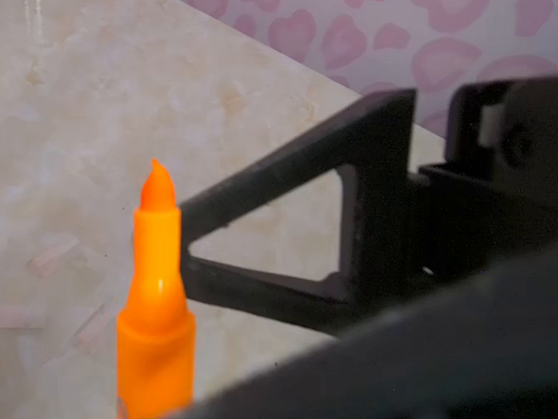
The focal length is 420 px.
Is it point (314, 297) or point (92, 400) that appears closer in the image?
point (314, 297)

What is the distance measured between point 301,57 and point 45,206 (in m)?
0.421

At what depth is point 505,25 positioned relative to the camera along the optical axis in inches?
21.51

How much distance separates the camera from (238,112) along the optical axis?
0.468 metres

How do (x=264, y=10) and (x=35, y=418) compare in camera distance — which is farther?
(x=264, y=10)

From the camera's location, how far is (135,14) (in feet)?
1.674

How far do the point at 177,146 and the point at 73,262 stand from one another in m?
0.158

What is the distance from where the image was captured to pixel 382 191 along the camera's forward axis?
126 mm

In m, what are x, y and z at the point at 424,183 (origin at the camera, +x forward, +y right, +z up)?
(0.131, 0.036, 0.006)

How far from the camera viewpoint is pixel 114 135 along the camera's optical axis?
0.384 meters

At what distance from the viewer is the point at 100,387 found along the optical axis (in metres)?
0.250

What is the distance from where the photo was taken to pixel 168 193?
8.6 centimetres

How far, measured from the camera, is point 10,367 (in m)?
0.231

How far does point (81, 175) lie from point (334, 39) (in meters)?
0.386

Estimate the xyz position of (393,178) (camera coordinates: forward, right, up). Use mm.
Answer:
(126, 27, 7)

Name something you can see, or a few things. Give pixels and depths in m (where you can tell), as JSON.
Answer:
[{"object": "orange pen", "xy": [154, 278]}, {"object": "pen caps", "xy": [18, 315], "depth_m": 0.252}]

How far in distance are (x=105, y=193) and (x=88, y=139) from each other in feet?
0.206

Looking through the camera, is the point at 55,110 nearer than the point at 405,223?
No
